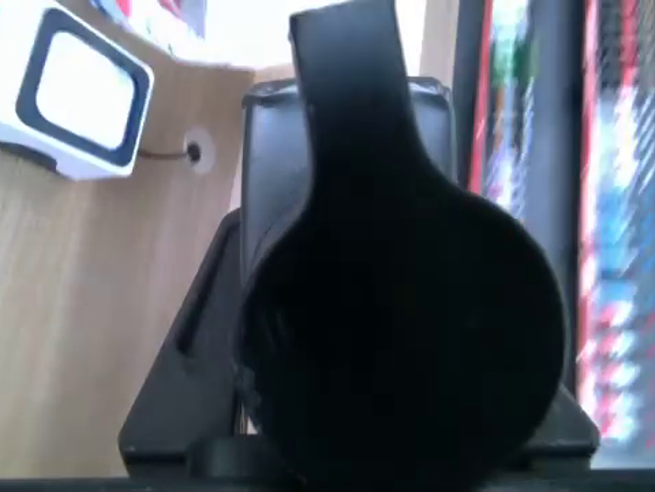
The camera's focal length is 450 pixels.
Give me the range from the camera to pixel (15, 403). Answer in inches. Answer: It's 13in away.
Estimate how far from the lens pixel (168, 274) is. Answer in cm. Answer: Around 48cm.
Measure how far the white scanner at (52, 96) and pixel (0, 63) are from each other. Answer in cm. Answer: Somewhere around 3cm.
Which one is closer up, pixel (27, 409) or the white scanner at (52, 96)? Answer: That's the white scanner at (52, 96).
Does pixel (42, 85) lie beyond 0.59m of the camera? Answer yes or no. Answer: no
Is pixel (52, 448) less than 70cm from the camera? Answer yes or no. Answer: yes
